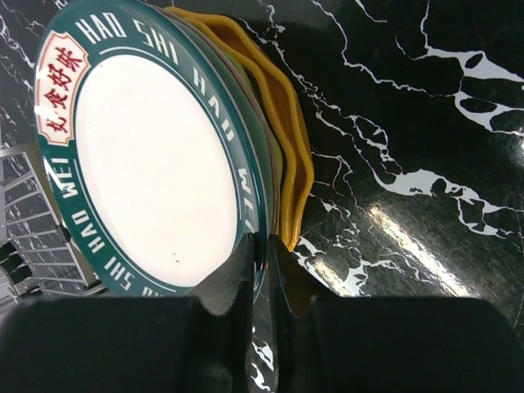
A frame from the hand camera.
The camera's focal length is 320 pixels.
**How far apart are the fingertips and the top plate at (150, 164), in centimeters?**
Something like 9.7 cm.

